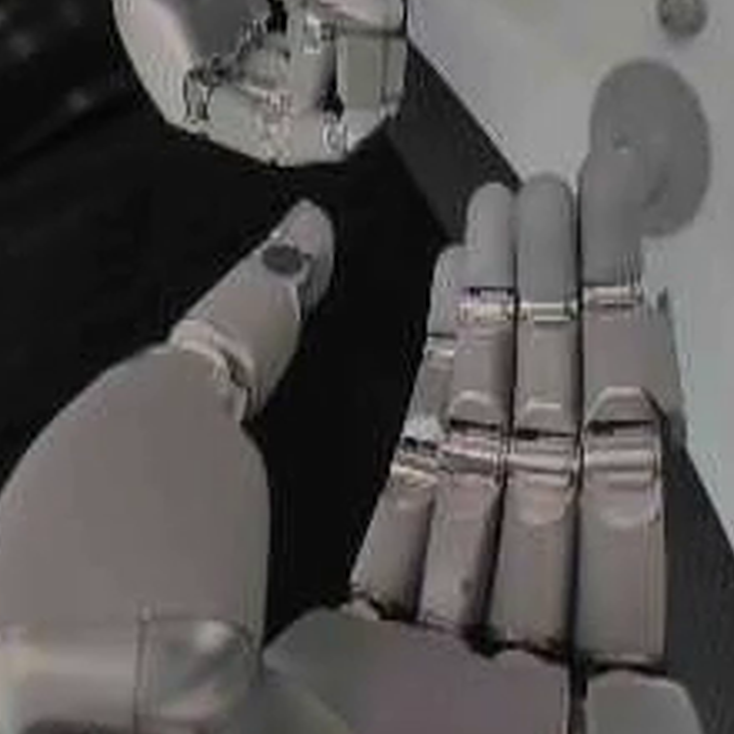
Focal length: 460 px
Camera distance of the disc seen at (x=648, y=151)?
15.6 centimeters
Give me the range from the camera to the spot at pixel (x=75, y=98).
103.4 centimeters
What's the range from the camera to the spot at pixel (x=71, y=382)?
72.7 centimeters
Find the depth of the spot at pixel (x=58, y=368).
74.4 centimeters
